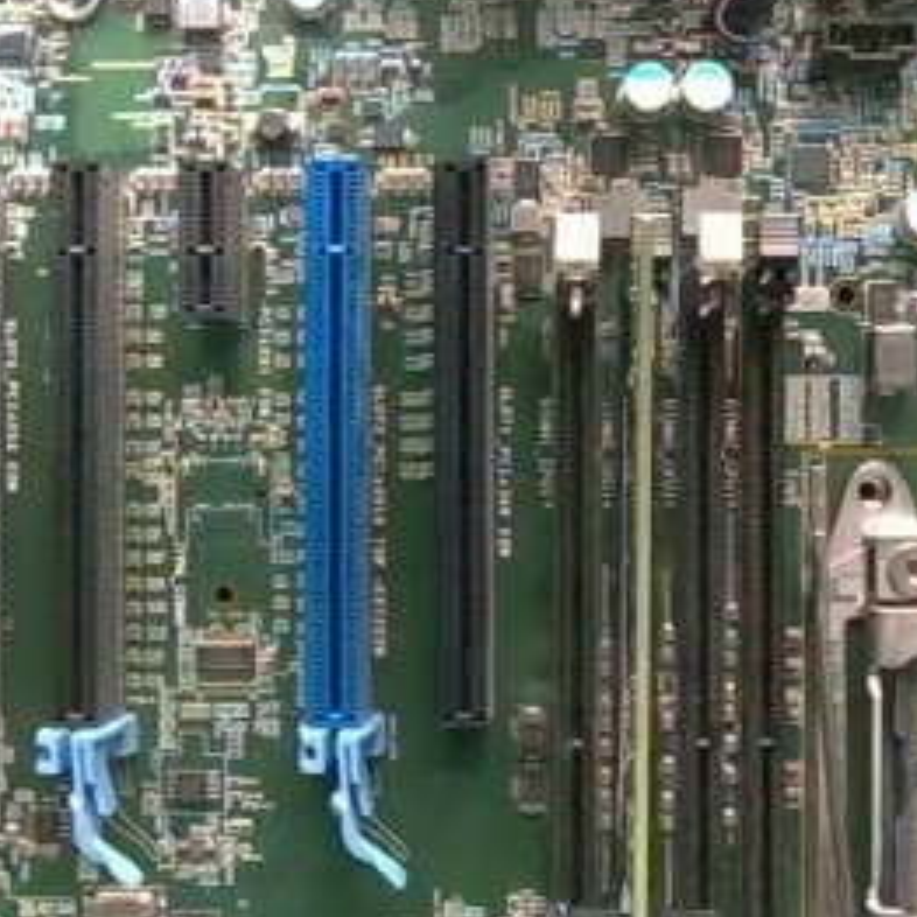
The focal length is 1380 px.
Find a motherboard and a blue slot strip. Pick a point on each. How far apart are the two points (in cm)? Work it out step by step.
Motherboard: at (351, 456), depth ≈ 22.3 cm
Blue slot strip: at (337, 747), depth ≈ 21.6 cm
Gap across the image ≈ 4.5 cm
Depth gap = 22.3 − 21.6 = 0.7 cm
Straight-line distance = √(gap across the image² + depth gap²) = √(4.5² + 0.7²) = 4.6 cm
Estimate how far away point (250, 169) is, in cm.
23.0
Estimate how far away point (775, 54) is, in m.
0.232
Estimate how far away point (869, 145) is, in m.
0.232
